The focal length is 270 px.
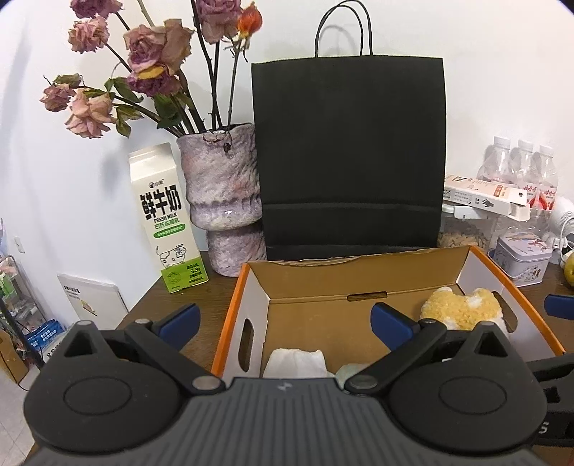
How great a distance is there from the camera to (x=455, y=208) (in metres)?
0.315

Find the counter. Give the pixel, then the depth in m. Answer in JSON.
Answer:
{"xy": [206, 294], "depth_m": 0.406}

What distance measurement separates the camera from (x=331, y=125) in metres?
0.310

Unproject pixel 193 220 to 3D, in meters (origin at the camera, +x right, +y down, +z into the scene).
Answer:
(-0.142, -0.028, 0.394)

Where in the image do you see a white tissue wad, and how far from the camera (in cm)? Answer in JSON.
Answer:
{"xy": [296, 362], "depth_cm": 26.2}

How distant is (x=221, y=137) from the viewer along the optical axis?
32.7cm

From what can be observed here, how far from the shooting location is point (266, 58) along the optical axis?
0.373 metres

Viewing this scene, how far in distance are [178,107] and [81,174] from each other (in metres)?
0.475

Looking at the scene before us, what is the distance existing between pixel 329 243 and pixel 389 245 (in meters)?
0.086

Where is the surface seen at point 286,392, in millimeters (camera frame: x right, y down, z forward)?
(0, 36, 56)

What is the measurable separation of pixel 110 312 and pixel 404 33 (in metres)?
1.122

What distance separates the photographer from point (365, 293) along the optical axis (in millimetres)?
361

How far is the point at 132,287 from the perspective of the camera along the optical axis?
0.699m

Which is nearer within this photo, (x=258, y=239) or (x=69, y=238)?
(x=258, y=239)

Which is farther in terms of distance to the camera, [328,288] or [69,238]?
[69,238]

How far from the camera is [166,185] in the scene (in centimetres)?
35.1

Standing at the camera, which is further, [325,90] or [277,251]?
[277,251]

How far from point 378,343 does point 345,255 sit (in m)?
0.139

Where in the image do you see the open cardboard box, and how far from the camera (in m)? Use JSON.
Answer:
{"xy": [359, 315], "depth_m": 0.329}

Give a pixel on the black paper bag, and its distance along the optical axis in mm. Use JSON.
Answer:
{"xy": [348, 154], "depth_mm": 322}

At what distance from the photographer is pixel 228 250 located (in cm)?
42.1
